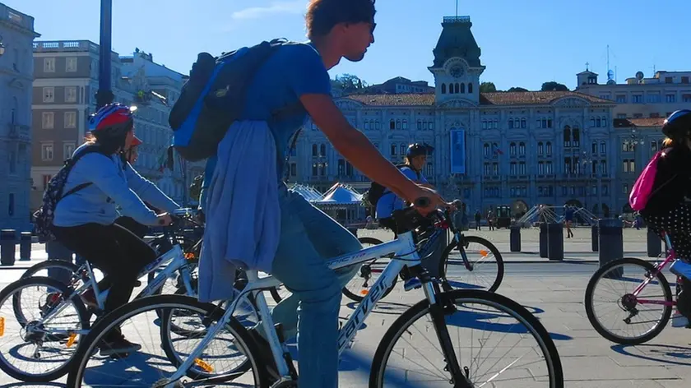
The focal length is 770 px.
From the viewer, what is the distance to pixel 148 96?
69.8 m

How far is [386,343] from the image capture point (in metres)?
3.03

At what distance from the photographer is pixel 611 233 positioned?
40.1 ft

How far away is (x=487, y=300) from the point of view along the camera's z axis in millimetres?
3027

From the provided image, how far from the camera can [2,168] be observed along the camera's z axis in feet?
178

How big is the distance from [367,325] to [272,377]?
12.2 feet

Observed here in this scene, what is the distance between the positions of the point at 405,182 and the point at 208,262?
0.84 meters

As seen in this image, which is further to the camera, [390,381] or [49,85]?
[49,85]

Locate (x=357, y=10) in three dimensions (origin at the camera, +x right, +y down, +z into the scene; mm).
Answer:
(48, -735, 3090)

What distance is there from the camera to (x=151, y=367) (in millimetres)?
3375

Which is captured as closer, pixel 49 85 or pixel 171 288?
pixel 171 288

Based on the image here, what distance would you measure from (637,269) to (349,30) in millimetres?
3570

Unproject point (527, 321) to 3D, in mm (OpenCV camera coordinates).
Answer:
(707, 497, 3000)

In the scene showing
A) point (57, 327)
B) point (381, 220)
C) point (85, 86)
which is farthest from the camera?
point (85, 86)

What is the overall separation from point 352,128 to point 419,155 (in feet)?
18.3

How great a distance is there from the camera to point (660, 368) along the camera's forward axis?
4848 mm

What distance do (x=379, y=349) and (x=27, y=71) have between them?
2360 inches

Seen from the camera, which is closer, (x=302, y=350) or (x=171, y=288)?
(x=302, y=350)

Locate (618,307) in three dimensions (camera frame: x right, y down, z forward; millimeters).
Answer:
(2026, 840, 5742)

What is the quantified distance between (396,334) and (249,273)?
632mm

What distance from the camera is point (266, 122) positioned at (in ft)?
9.81

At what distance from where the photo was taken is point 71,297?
4.91 meters

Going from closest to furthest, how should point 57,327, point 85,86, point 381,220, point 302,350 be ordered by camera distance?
point 302,350 < point 57,327 < point 381,220 < point 85,86
